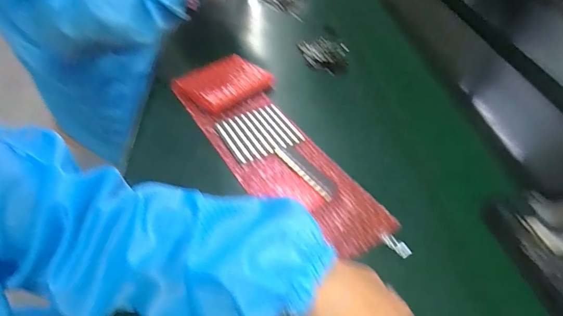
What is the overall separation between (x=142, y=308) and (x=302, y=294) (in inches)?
5.60

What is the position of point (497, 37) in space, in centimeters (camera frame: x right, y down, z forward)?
(50.4, -28.3, 81.2)

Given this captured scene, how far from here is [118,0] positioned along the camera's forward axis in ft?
1.594

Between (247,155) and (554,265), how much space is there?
0.344 metres

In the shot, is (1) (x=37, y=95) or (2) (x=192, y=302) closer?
(2) (x=192, y=302)

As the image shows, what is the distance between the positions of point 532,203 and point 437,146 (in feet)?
0.506

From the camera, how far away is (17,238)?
0.256 m

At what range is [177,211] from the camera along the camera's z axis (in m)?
0.282

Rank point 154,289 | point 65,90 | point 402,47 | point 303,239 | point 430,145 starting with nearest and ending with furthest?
1. point 303,239
2. point 154,289
3. point 430,145
4. point 65,90
5. point 402,47

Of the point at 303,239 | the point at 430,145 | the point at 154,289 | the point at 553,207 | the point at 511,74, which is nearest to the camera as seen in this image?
the point at 303,239

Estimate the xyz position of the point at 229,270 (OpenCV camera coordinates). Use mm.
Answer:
(-32, 69, 214)

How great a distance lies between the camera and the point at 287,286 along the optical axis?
0.215 meters

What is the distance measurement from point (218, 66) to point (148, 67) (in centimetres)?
27.0

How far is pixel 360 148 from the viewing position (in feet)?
1.972

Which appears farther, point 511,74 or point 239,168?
point 511,74

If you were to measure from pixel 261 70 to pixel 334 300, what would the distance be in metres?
0.406

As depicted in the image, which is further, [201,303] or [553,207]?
[553,207]

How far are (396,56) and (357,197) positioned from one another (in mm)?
620

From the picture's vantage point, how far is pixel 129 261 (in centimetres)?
25.4

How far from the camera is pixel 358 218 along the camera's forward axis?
37.8cm

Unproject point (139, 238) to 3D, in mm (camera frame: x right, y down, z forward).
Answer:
(-107, 61, 262)

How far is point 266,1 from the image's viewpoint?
0.803 m

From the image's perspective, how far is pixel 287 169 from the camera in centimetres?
43.1
